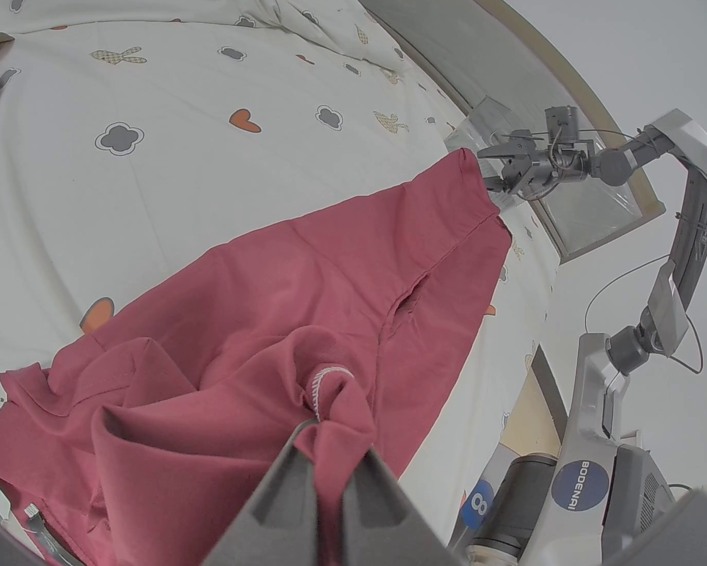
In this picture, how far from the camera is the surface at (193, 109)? About 23.5 centimetres.
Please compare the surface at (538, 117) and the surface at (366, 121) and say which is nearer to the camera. The surface at (366, 121).
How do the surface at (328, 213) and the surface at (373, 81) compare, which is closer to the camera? The surface at (328, 213).
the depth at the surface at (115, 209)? About 15.9 centimetres.
